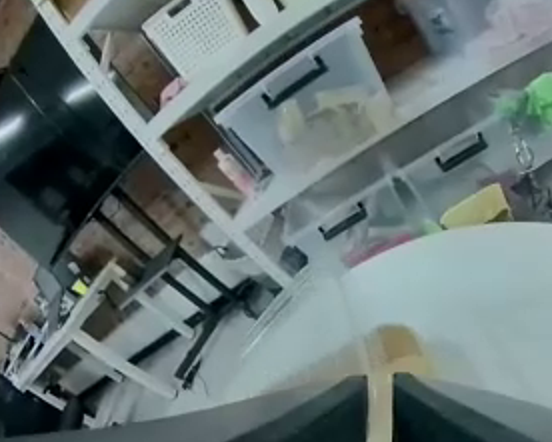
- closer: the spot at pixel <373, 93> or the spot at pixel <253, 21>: the spot at pixel <373, 93>
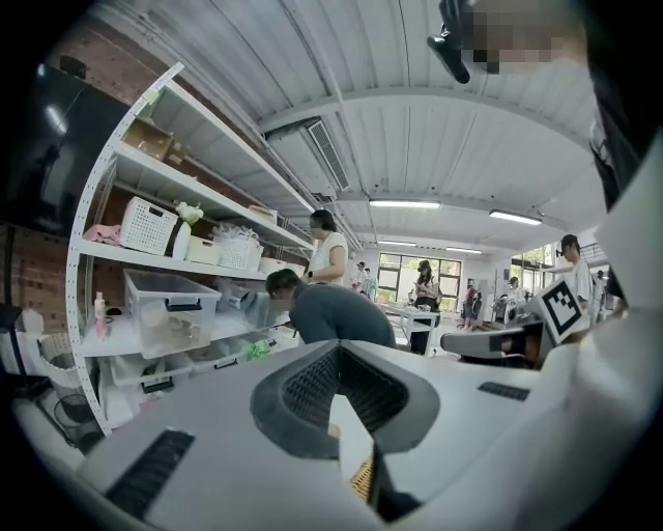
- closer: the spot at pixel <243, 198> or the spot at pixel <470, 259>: the spot at pixel <243, 198>
